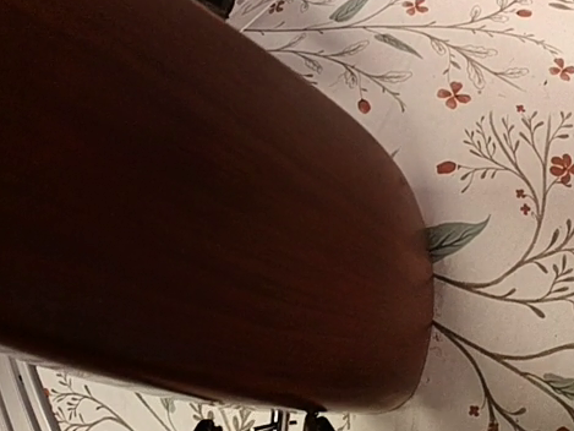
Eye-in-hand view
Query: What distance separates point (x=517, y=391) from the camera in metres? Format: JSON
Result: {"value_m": 0.122}
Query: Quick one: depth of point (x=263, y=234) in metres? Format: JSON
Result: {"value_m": 0.075}
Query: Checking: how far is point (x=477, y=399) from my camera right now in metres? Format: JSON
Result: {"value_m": 0.127}
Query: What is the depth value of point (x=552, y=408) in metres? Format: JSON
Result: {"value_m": 0.115}
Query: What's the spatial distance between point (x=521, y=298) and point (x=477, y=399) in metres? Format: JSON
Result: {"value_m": 0.039}
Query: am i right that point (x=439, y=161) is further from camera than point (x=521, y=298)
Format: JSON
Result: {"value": true}
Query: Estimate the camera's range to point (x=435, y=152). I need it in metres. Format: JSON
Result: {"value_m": 0.166}
